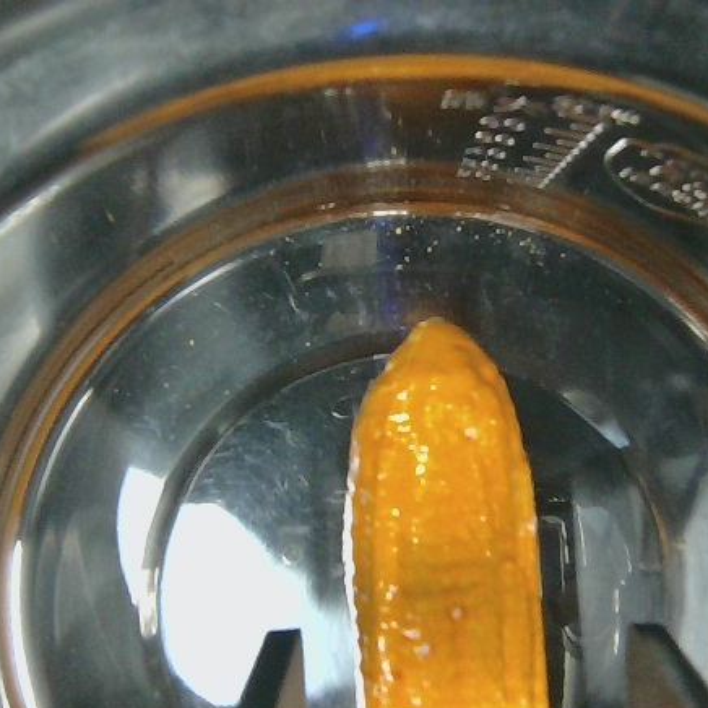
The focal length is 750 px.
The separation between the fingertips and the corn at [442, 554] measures 3.2 centimetres.
